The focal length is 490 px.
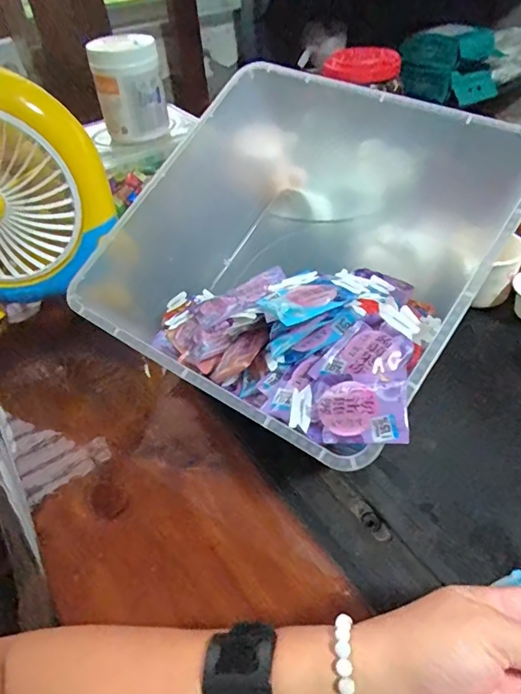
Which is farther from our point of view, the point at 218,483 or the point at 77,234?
the point at 77,234

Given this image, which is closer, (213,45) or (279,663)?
(279,663)

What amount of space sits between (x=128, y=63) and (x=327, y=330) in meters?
0.472

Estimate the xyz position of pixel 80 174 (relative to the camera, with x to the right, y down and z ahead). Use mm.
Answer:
(-193, -185, 526)

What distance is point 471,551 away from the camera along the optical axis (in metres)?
0.381

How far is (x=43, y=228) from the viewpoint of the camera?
1.727ft

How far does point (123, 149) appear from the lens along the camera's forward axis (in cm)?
65.8

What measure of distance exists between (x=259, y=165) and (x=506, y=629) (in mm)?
506

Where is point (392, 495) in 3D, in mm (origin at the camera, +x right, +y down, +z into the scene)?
(112, 125, 414)

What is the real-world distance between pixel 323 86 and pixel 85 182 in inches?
11.25

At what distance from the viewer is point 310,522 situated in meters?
0.402

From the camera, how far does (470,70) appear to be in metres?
1.703

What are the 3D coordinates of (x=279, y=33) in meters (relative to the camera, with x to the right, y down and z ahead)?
(0.055, -0.916, 1.432)

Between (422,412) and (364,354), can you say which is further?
(422,412)

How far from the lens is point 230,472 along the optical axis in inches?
17.54

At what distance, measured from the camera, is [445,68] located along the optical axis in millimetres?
1607

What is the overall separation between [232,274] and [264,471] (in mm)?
236

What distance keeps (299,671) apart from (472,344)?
396 mm

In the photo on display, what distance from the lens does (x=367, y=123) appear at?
0.608m

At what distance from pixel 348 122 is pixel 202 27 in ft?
3.638

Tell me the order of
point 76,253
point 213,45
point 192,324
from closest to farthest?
point 192,324
point 76,253
point 213,45

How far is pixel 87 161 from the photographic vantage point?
1.728 ft

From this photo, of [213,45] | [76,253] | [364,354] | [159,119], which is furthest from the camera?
[213,45]
